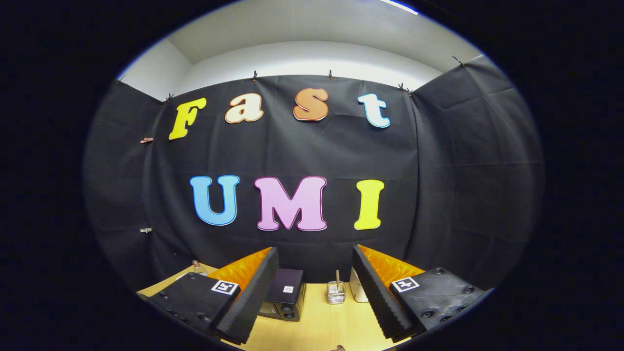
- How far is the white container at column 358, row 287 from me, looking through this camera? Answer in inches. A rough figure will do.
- Somewhere near 19 in.
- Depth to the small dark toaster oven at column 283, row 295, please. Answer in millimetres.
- About 364 mm from the camera.
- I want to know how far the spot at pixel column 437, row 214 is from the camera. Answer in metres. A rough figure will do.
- 0.82 m.
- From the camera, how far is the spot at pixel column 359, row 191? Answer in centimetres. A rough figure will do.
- Depth: 85 cm.
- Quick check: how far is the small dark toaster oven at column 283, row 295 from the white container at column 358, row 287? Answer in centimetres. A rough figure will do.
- approx 31 cm
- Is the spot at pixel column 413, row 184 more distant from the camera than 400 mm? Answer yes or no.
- yes
